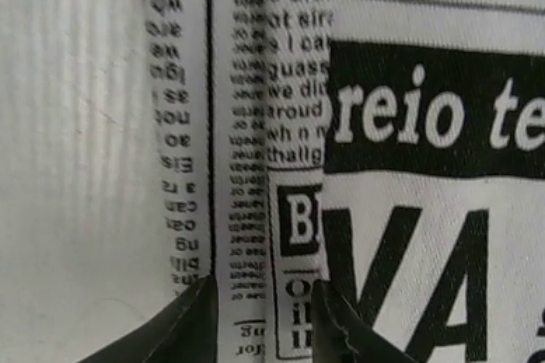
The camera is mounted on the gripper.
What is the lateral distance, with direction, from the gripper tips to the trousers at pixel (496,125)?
About 2 in right.
